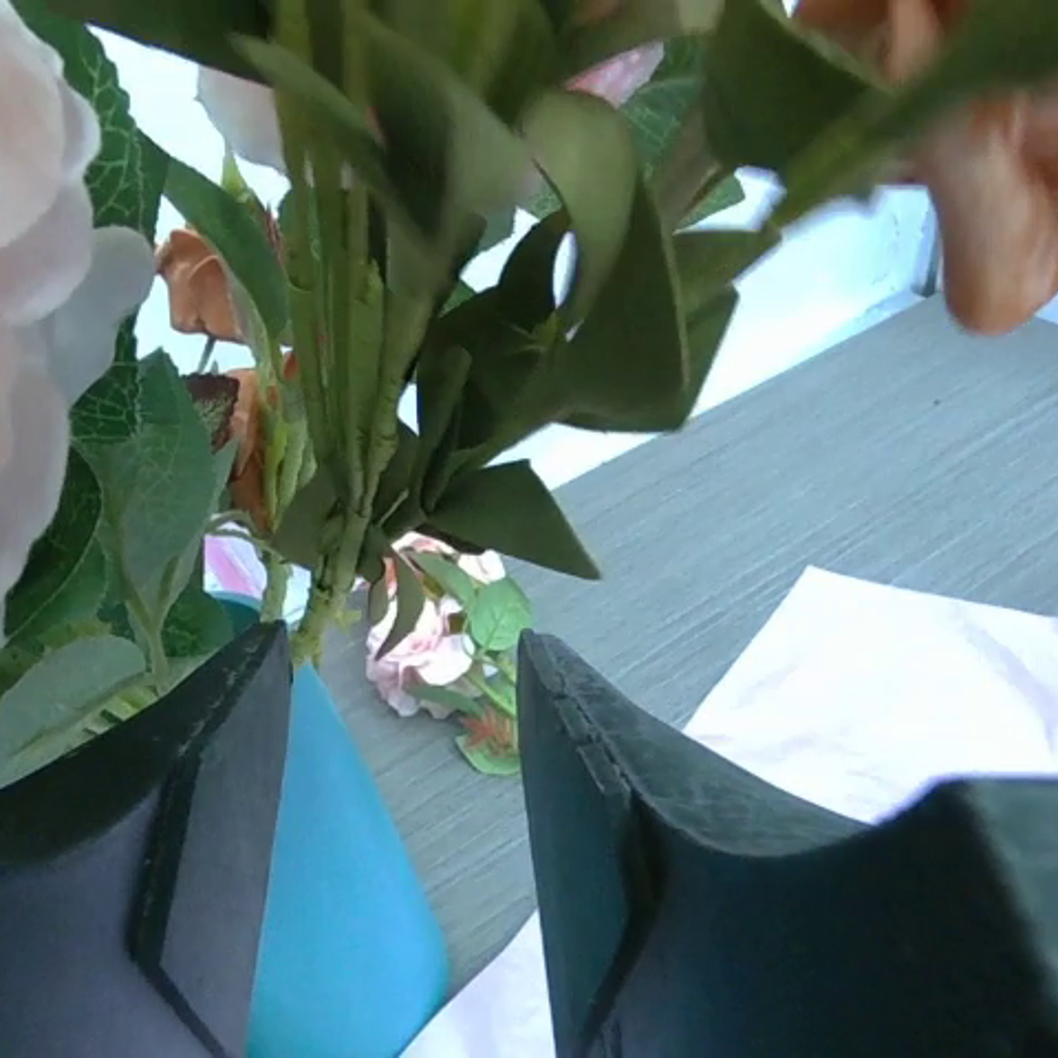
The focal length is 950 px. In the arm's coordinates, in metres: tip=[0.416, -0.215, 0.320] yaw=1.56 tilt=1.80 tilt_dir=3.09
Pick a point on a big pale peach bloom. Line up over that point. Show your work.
Big pale peach bloom: pixel (1017, 247)
Going straight down, the gripper lands at: (396, 648)
Offset right in the image ≈ 0.093 m
Offset up in the image ≈ 0.015 m
Image right, in the arm's axes = (cos(yaw), sin(yaw)) = (cos(1.56), sin(1.56)) = (0.011, 1.000)
Image up, in the arm's axes = (-sin(yaw), cos(yaw)) = (-1.000, 0.011)
Move = offset right × image right + offset up × image up = 0.093 × (0.011, 1.000) + 0.015 × (-1.000, 0.011) = (-0.014, 0.093) m
New position = tip + move = (0.416, -0.215) + (-0.014, 0.093) = (0.402, -0.122) m
Distance to move = √((-0.014)² + 0.093²) = 0.094 m
Lined up before the move (within 0.02 m)? 0.094 ≥ 0.02, so no
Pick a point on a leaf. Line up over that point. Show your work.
Leaf: pixel (477, 508)
Going straight down, the gripper lands at: (396, 648)
Offset right in the image ≈ 0.016 m
Offset up in the image ≈ 0.006 m
Image right, in the arm's axes = (cos(yaw), sin(yaw)) = (cos(1.56), sin(1.56)) = (0.011, 1.000)
Image up, in the arm's axes = (-sin(yaw), cos(yaw)) = (-1.000, 0.011)
Move = offset right × image right + offset up × image up = 0.016 × (0.011, 1.000) + 0.006 × (-1.000, 0.011) = (-0.006, 0.016) m
New position = tip + move = (0.416, -0.215) + (-0.006, 0.016) = (0.410, -0.199) m
Distance to move = √((-0.006)² + 0.016²) = 0.017 m
Lined up before the move (within 0.02 m)? 0.017 < 0.02, so yes
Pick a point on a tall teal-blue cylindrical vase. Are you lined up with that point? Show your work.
Tall teal-blue cylindrical vase: pixel (355, 953)
Going straight down, the gripper lands at: (396, 648)
Offset right in the image ≈ -0.056 m
Offset up in the image ≈ 0.070 m, after correcting for the viewing angle (in raw pixels, the point is below the landing spot)
Image right, in the arm's axes = (cos(yaw), sin(yaw)) = (cos(1.56), sin(1.56)) = (0.011, 1.000)
Image up, in the arm's axes = (-sin(yaw), cos(yaw)) = (-1.000, 0.011)
Move = offset right × image right + offset up × image up = -0.056 × (0.011, 1.000) + 0.070 × (-1.000, 0.011) = (-0.071, -0.055) m
New position = tip + move = (0.416, -0.215) + (-0.071, -0.055) = (0.345, -0.270) m
Distance to move = √((-0.071)² + (-0.055)²) = 0.090 m
Lined up (within 0.02 m)? 0.090 ≥ 0.02, so no
